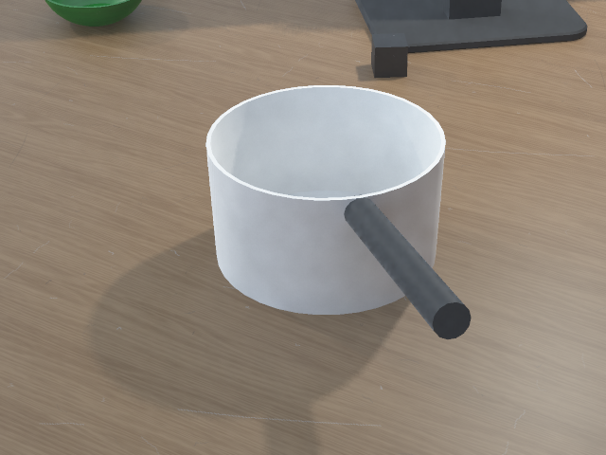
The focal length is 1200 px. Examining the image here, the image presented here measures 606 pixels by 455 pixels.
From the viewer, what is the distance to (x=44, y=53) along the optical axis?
3.970ft

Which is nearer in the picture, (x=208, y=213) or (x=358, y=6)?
(x=208, y=213)

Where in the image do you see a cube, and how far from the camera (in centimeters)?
[389,55], 114.0 centimeters

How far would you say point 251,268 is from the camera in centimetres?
83.8

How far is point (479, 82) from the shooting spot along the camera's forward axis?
1.140 meters

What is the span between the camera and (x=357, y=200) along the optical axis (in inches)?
30.81

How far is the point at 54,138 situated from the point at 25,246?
17.2 centimetres

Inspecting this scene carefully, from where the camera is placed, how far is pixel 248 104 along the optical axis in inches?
35.65

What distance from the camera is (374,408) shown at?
754 millimetres

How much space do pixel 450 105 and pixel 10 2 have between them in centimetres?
52.7

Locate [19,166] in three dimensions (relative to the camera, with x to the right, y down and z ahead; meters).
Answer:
(-0.240, -0.052, 1.018)

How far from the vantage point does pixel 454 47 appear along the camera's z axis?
1.200m

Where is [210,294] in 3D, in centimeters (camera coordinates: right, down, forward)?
(-6.6, 4.8, 85.9)

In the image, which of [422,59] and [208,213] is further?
[422,59]

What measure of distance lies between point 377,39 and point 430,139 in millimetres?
293

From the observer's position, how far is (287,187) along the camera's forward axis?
96.2cm

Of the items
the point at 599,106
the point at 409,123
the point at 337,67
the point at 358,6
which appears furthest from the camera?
the point at 358,6

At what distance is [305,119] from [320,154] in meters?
0.033
